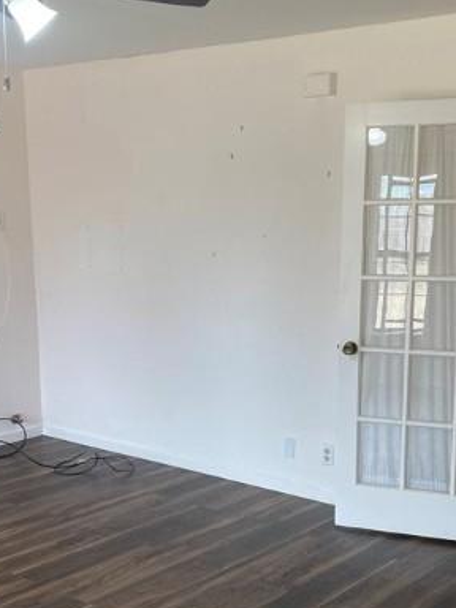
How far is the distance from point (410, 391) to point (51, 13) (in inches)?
96.6

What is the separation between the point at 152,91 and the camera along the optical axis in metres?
5.28

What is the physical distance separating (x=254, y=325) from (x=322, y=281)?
0.53 m

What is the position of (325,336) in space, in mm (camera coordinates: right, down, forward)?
(524, 180, 4641)

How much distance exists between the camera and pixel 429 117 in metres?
4.07

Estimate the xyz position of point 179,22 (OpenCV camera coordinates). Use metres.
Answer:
(-0.23, -1.32, 4.26)

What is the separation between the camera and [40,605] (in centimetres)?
351

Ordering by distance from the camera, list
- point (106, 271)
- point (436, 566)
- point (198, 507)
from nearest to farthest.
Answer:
point (436, 566), point (198, 507), point (106, 271)

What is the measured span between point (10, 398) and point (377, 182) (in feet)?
10.2

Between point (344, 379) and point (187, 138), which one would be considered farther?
point (187, 138)

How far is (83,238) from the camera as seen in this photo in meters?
5.79

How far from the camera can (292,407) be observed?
4811 mm

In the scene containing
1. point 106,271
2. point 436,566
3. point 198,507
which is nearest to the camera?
point 436,566

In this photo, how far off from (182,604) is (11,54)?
11.2ft

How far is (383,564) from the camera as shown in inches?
154

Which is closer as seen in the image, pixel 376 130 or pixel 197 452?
pixel 376 130

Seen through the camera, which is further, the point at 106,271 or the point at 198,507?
the point at 106,271

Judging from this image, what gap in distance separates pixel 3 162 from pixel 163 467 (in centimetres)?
231

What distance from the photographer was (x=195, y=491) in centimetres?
494

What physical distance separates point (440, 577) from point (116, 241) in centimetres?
296

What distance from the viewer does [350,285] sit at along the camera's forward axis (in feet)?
14.1

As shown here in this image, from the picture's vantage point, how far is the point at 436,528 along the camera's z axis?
4170mm

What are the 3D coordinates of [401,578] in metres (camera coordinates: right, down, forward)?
(0.78, 1.23, 3.75)
